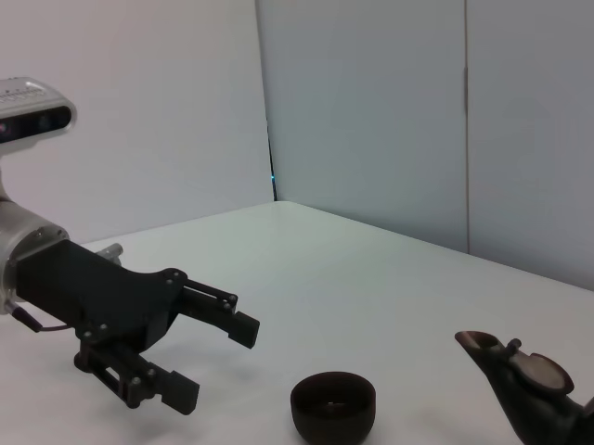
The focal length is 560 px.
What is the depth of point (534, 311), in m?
0.488
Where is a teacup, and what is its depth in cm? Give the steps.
Location: (333, 403)
Edge pixels: (291, 408), (375, 408)
Span in pixels = 375 − 291 = 84 px
Real span ≈ 4.9 cm
Depth = focal length × real span / span in pixels = 560 × 4.9 / 84 = 32.7 cm
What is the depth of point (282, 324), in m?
0.499
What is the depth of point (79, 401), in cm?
40.3
